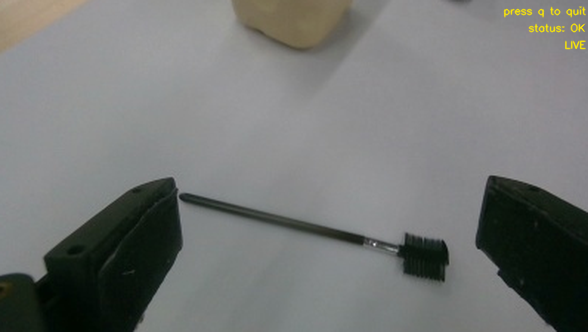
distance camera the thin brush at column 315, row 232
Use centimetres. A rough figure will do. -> 19
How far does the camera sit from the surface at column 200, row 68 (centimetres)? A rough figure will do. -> 25
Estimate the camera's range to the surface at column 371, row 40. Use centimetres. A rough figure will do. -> 26
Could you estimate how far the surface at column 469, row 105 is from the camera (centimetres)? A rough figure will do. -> 24
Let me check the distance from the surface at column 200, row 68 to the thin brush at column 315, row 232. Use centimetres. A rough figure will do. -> 15
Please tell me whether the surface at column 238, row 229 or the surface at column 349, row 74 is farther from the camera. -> surface at column 349, row 74
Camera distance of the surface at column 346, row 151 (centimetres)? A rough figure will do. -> 22
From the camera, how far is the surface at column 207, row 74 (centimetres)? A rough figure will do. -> 24
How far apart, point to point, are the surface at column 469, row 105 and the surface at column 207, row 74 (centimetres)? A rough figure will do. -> 20
